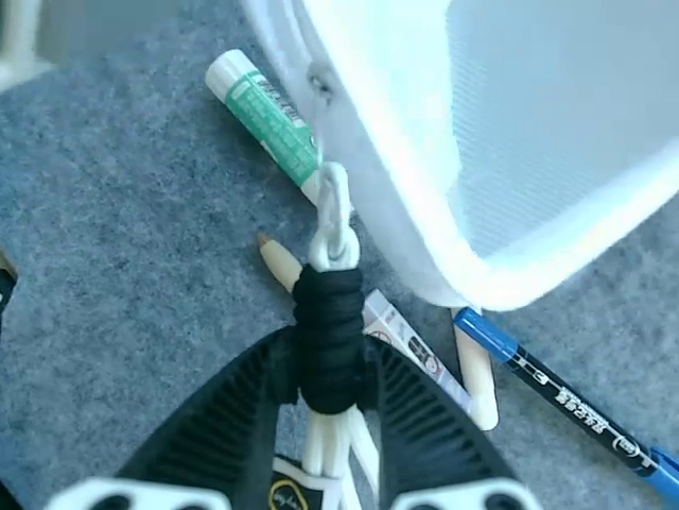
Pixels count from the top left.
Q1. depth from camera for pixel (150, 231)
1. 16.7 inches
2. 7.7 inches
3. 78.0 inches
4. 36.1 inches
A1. 2. 7.7 inches

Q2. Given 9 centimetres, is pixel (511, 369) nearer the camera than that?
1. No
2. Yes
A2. 1. No

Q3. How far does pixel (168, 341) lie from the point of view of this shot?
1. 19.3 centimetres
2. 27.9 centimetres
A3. 1. 19.3 centimetres

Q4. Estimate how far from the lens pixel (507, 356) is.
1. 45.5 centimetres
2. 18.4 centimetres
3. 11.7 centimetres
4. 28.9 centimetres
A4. 2. 18.4 centimetres

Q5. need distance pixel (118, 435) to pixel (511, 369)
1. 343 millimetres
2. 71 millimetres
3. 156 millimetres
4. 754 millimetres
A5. 3. 156 millimetres

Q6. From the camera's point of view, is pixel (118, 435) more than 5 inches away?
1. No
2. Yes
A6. 2. Yes

